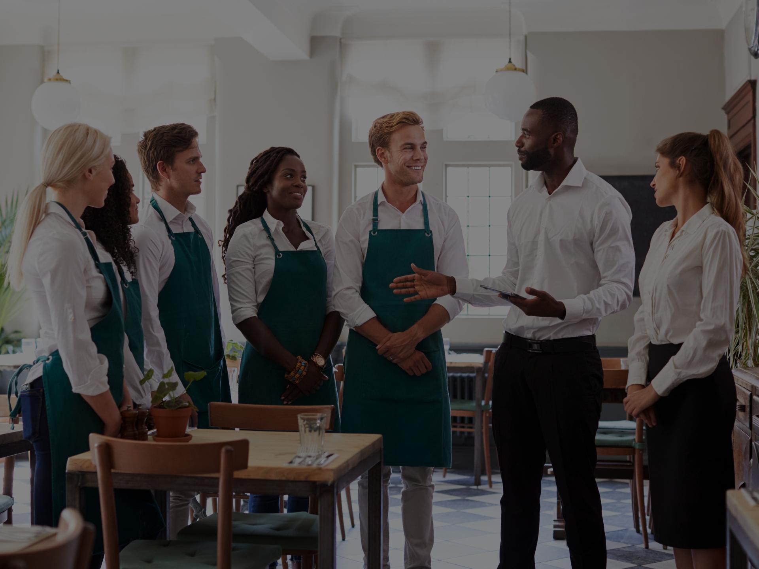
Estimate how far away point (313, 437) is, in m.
2.031
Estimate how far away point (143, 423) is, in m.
2.236
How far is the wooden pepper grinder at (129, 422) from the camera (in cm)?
221.1
